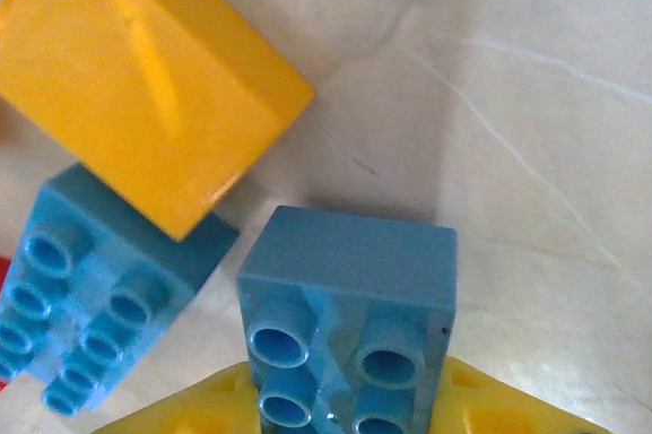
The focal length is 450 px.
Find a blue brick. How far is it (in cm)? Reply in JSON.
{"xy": [347, 295], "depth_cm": 6.2}
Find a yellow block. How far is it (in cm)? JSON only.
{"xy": [123, 54], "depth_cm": 6.0}
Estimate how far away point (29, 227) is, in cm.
7.7
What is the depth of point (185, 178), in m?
0.07
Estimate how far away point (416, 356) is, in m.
0.06
